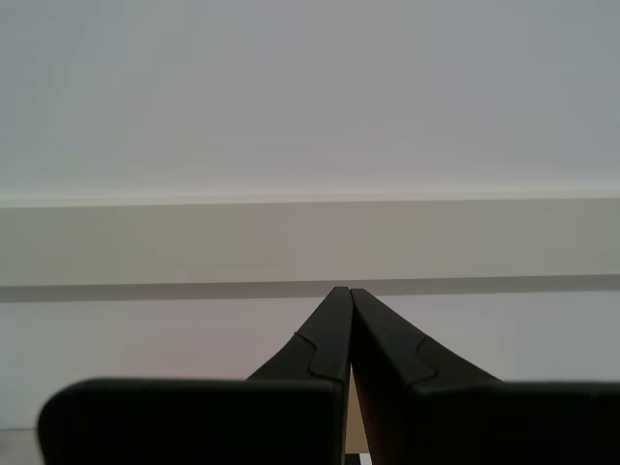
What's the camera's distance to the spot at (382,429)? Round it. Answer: It's about 0.07 m away.
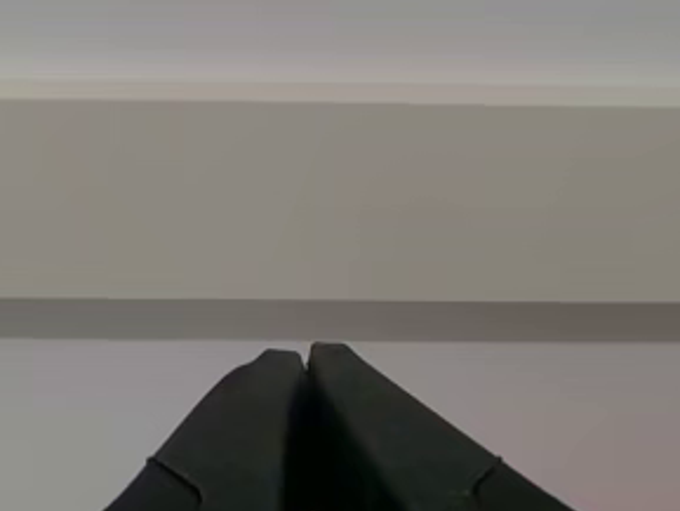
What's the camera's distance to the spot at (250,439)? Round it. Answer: It's about 0.08 m away.
